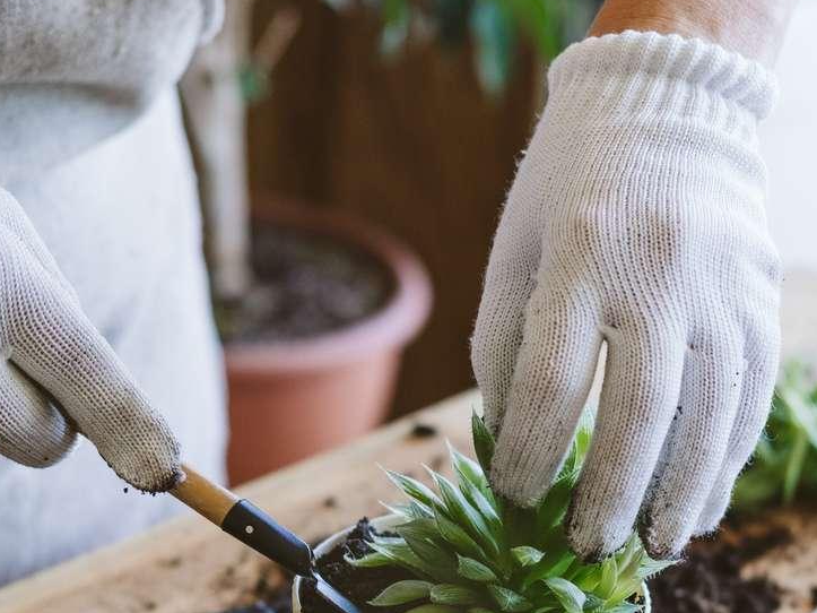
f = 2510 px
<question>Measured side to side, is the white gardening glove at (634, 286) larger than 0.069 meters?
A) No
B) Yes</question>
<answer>B)</answer>
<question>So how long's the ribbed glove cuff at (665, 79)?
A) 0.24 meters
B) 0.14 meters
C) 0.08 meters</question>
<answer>C)</answer>
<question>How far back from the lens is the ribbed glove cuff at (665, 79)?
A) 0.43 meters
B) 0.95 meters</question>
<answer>B)</answer>
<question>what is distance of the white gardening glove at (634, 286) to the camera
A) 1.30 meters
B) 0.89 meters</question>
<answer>B)</answer>
